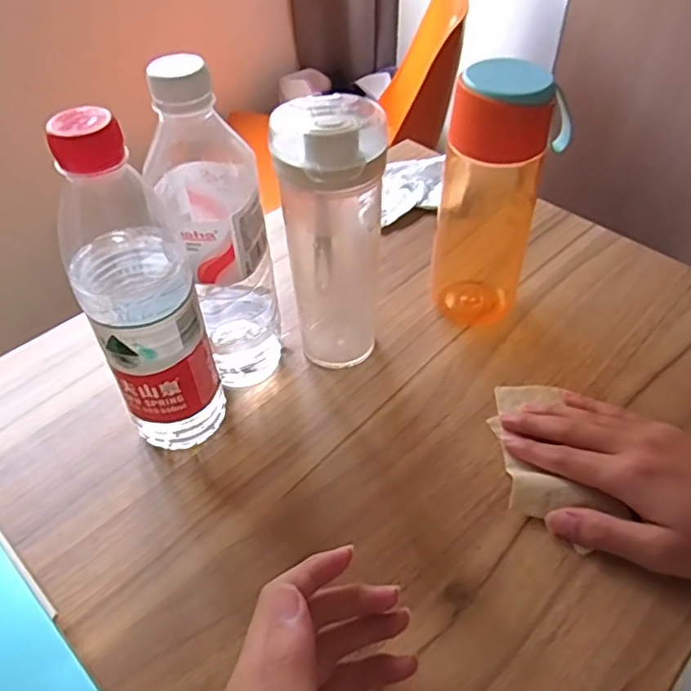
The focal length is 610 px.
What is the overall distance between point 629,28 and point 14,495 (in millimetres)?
1266

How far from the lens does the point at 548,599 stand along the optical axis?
1.138 ft

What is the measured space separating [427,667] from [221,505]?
15.7 cm

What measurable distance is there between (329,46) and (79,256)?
1.428 m

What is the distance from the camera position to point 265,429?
0.434 metres

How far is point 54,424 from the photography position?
0.446m

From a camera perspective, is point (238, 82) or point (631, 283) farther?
point (238, 82)

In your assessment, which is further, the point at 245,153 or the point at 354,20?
the point at 354,20

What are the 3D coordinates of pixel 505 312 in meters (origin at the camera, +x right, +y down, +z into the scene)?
(0.133, -0.027, 0.508)

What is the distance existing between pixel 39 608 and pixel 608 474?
0.329m

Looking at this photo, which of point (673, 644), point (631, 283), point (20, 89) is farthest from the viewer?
point (20, 89)

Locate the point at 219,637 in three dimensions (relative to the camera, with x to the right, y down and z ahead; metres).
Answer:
(-0.070, 0.163, 0.341)

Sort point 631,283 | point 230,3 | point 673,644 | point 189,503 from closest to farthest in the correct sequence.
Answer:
1. point 673,644
2. point 189,503
3. point 631,283
4. point 230,3

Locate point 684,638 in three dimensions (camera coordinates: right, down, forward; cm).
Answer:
(18.5, 16.0, 33.4)

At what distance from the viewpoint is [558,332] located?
0.495 m

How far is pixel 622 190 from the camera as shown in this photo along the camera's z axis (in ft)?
4.363

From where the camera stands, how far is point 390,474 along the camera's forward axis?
15.98 inches

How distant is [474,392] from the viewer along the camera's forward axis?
454mm

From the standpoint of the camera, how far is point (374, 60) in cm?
156.7

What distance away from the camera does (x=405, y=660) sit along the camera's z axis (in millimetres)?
304

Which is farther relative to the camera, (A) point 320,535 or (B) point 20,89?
(B) point 20,89

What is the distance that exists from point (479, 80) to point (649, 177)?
1071mm

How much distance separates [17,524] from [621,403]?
16.52 inches
